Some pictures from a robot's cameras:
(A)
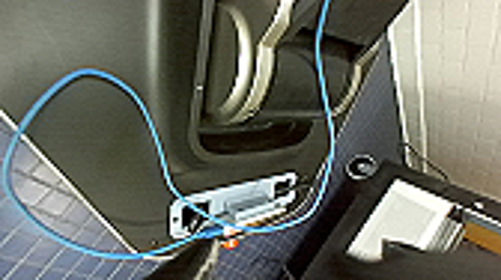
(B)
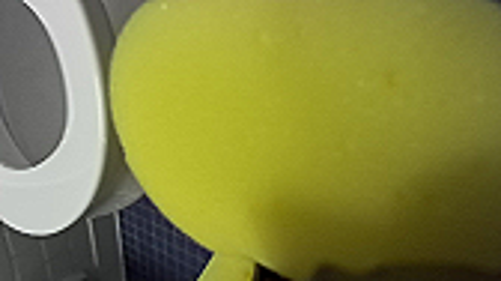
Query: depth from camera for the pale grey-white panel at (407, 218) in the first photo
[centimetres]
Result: Seen from the camera, the pale grey-white panel at (407, 218) in the first photo lies at a depth of 102.4cm.
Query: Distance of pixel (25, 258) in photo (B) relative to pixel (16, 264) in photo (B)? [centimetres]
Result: Going straight from pixel (16, 264) in photo (B) to pixel (25, 258) in photo (B) covers 2.4cm.
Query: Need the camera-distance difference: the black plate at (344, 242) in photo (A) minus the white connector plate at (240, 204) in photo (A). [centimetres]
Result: Behind the white connector plate at (240, 204) in photo (A), at a greater camera distance, sits the black plate at (344, 242) in photo (A), by 71.1cm.
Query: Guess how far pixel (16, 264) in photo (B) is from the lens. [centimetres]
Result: The depth of pixel (16, 264) in photo (B) is 78.4cm.
